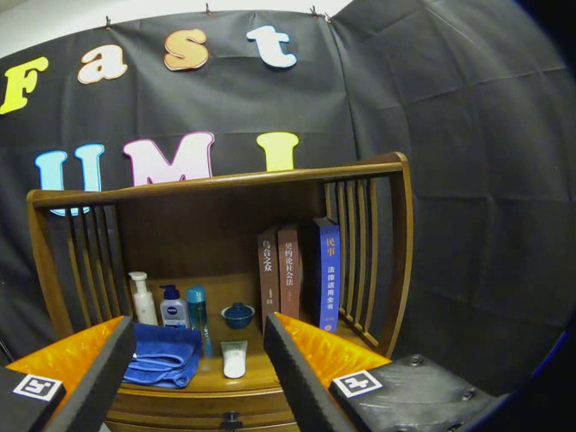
Tell me the distance between the camera and the countertop near (x=261, y=380). I need it in m.
Maybe 0.407m.
Find the distance between the folded blue towel near (x=163, y=355) and the camera. I need it in m.
The folded blue towel near (x=163, y=355) sits about 0.383m away.
So how much further back is the spot at pixel (x=95, y=53) than the spot at pixel (x=221, y=214), then? I need it in m.
That's about 0.183m.
I'm trying to figure out if the spot at pixel (x=20, y=144) or the small blue lidded bowl near (x=238, y=314) is closer to the camera. Which?
The small blue lidded bowl near (x=238, y=314).
Camera-to-spot at pixel (x=255, y=78) range? I need it in m.
1.087m or so.
What's the camera depth reading for the spot at pixel (x=353, y=138)? I need it in m.
Looks like 1.211m.
